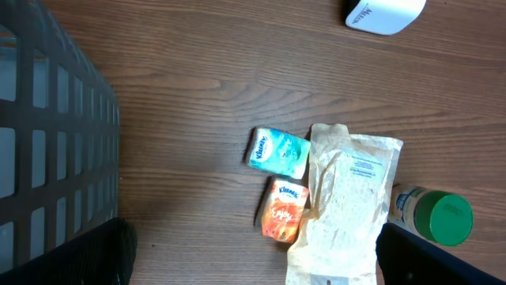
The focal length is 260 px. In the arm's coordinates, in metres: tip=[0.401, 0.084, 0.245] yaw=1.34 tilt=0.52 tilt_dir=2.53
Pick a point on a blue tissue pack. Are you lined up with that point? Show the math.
Blue tissue pack: at (278, 153)
Spot straight below the gripper: (214, 172)
Error right in the picture ≈ 0.079 m
Error up in the picture ≈ 0.027 m
Picture right, in the arm's axes = (cos(yaw), sin(yaw)) = (cos(1.34), sin(1.34)) = (0.229, 0.973)
Picture up, in the arm's axes = (-sin(yaw), cos(yaw)) = (-0.973, 0.229)
Move = error right · picture right + error up · picture up = 0.079 · (0.229, 0.973) + 0.027 · (-0.973, 0.229) = (-0.008, 0.083) m
Goal = tip + move = (0.401, 0.084) + (-0.008, 0.083) = (0.393, 0.167) m
Length of the move = √((-0.008)² + 0.083²) = 0.083 m
Lined up (within 0.02 m)? 0.083 ≥ 0.02, so no
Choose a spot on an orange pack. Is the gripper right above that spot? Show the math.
Orange pack: at (287, 195)
Spot straight below the gripper: (214, 172)
Error right in the picture ≈ 0.093 m
Error up in the picture ≈ -0.028 m
Picture right, in the arm's axes = (cos(yaw), sin(yaw)) = (cos(1.34), sin(1.34)) = (0.229, 0.973)
Picture up, in the arm's axes = (-sin(yaw), cos(yaw)) = (-0.973, 0.229)
Move = error right · picture right + error up · picture up = 0.093 · (0.229, 0.973) + (-0.028) · (-0.973, 0.229) = (0.049, 0.084) m
Goal = tip + move = (0.401, 0.084) + (0.049, 0.084) = (0.450, 0.168) m
Length of the move = √(0.049² + 0.084²) = 0.097 m
Lined up (within 0.02 m)? 0.097 ≥ 0.02, so no
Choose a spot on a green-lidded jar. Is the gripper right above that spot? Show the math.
Green-lidded jar: at (432, 212)
Spot straight below the gripper: (214, 172)
Error right in the picture ≈ 0.260 m
Error up in the picture ≈ -0.043 m
Picture right, in the arm's axes = (cos(yaw), sin(yaw)) = (cos(1.34), sin(1.34)) = (0.229, 0.973)
Picture up, in the arm's axes = (-sin(yaw), cos(yaw)) = (-0.973, 0.229)
Move = error right · picture right + error up · picture up = 0.260 · (0.229, 0.973) + (-0.043) · (-0.973, 0.229) = (0.101, 0.243) m
Goal = tip + move = (0.401, 0.084) + (0.101, 0.243) = (0.502, 0.327) m
Length of the move = √(0.101² + 0.243²) = 0.263 m
Lined up (within 0.02 m)? 0.263 ≥ 0.02, so no
